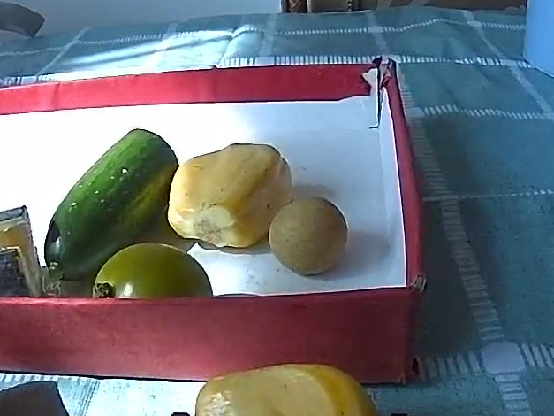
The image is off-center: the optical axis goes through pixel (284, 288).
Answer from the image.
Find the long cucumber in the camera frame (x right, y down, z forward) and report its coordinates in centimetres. (-6.6, -2.4, 23.6)
